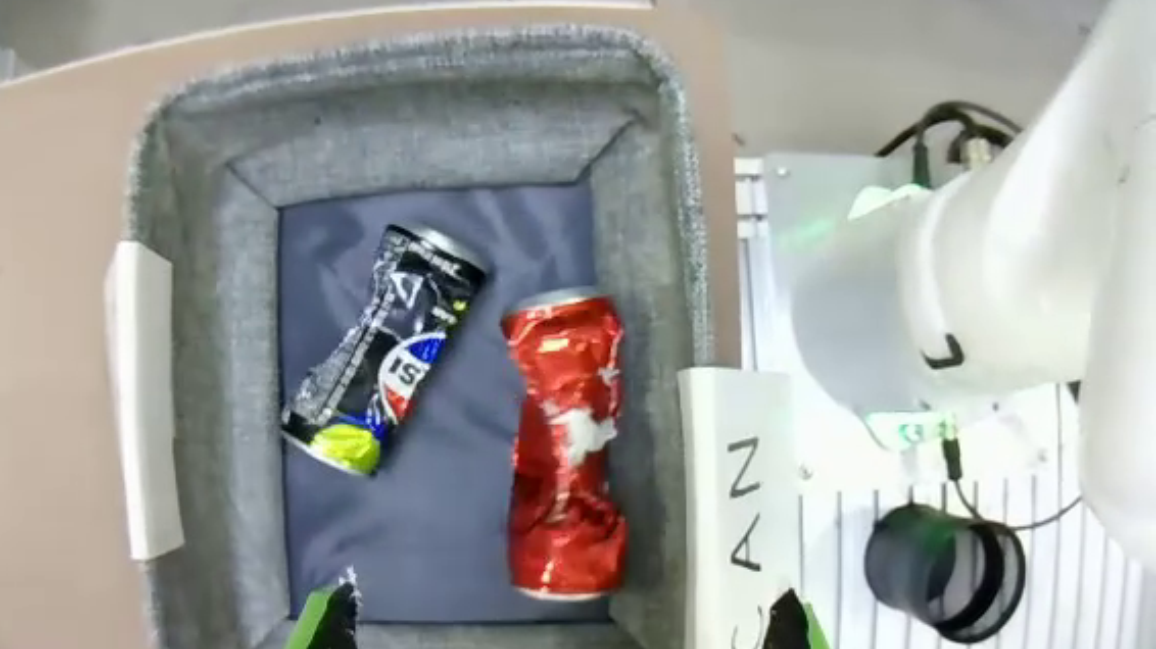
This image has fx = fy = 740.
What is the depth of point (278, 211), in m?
0.362
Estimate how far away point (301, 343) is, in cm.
36.2
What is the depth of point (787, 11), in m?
1.227
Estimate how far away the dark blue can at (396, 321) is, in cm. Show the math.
Actual span ~ 11.4 cm
Opposite edges: (318, 460), (446, 235)
Span in the image = sqrt((446 - 318)**2 + (460 - 235)**2) = 259 px
Distance from the camera = focal length * actual span / span in the image = 740 * 11.4 / 259 = 32.6 cm
